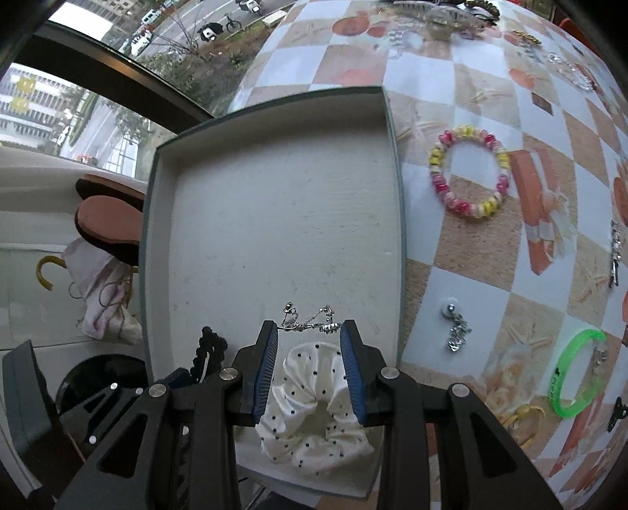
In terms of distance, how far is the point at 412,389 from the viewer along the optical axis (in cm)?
6.6

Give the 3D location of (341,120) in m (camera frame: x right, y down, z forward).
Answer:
(0.025, -0.109, 0.153)

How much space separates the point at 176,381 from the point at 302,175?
7.44 inches

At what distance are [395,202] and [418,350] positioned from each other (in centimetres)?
9.9

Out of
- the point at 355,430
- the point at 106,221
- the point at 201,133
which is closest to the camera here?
the point at 355,430

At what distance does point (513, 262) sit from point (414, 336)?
0.088 meters

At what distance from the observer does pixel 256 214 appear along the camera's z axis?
178 mm

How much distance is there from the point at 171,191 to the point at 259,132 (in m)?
0.110

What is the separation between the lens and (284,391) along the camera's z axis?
0.455 feet

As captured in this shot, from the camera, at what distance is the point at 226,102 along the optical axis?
1.521m

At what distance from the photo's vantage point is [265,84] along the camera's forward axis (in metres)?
0.188

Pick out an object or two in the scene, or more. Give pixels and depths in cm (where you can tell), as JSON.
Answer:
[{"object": "pink-yellow bead bracelet", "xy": [469, 176]}, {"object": "scrunchie", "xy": [314, 412], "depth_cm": 13.7}, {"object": "thin silver chain", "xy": [309, 325]}, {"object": "box", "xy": [274, 215], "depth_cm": 17.3}, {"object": "silver pearl earring", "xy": [457, 326], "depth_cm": 13.4}, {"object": "green bangle", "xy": [575, 376]}]

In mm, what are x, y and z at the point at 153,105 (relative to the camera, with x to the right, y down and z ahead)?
(-383, -404, 406)

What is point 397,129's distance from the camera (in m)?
0.150

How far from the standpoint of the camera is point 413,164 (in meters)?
0.146

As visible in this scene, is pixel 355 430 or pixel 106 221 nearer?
pixel 355 430

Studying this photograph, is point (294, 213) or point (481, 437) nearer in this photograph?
point (481, 437)

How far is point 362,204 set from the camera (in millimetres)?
153
